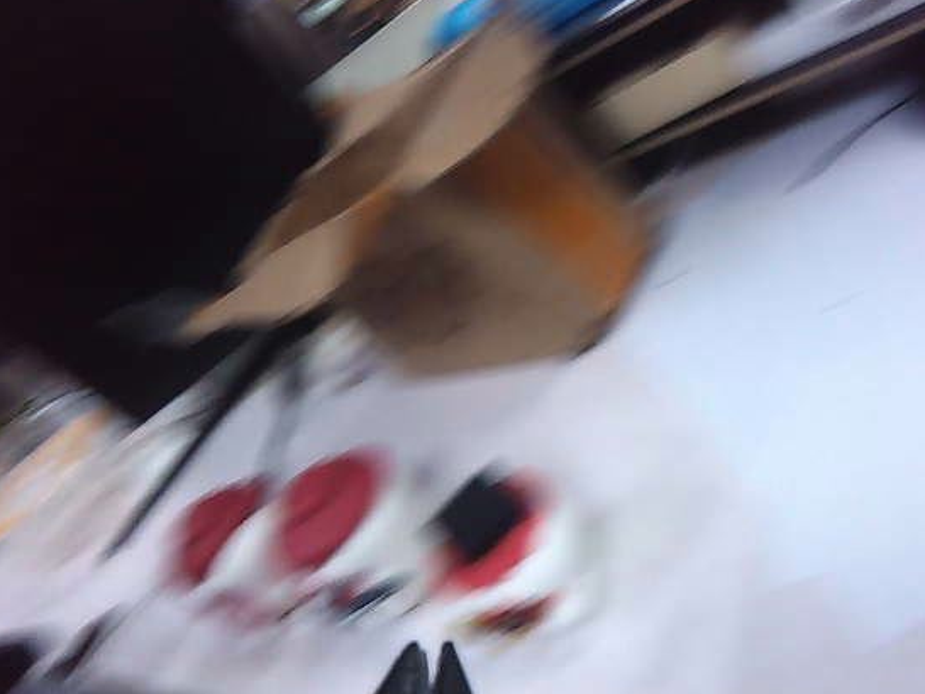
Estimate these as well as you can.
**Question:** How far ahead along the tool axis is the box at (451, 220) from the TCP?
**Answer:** Approximately 0.284 meters.

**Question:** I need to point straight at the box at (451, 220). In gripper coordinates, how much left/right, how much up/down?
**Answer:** Left: 0.024 meters, down: 0.057 meters.

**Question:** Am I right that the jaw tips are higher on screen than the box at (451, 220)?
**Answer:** No.

